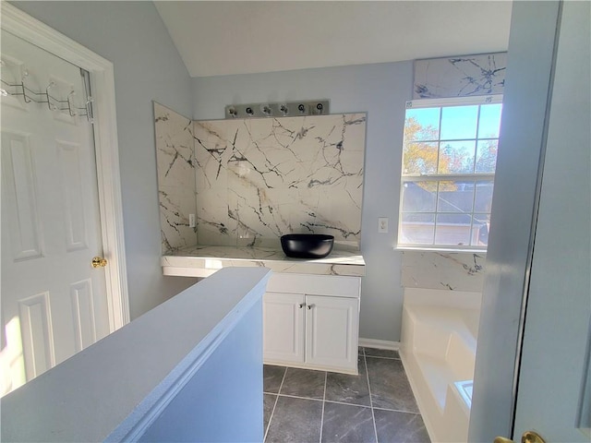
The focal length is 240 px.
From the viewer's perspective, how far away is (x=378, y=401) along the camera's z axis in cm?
157

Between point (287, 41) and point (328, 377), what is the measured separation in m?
2.55

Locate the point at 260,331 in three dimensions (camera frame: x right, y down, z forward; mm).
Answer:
(-141, 448, 975)

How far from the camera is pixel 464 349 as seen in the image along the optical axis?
5.14 ft

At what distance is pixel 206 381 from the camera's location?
601 mm

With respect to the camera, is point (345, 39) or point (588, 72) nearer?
point (588, 72)

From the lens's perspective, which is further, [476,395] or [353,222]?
[353,222]

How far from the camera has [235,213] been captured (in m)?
2.26

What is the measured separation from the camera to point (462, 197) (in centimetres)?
198

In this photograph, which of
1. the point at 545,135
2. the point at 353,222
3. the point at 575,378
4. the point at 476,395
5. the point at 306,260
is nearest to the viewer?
the point at 575,378

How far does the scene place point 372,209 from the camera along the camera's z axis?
6.77 ft

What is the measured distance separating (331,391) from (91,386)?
1.67m

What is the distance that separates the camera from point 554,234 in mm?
386

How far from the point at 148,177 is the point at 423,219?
2.18 metres

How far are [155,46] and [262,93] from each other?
0.82 m

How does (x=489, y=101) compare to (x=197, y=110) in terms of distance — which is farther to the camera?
(x=197, y=110)

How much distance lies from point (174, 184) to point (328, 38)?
1.65 m

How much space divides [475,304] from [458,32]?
6.79 feet

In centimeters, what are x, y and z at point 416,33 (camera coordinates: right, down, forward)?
(87, -135, 173)

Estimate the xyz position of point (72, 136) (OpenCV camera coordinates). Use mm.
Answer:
(-1140, -437, 1228)

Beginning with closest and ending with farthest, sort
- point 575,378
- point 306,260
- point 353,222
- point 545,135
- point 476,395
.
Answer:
point 575,378 < point 545,135 < point 476,395 < point 306,260 < point 353,222

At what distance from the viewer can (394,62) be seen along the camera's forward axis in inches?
74.9

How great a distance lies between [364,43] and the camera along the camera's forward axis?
182cm
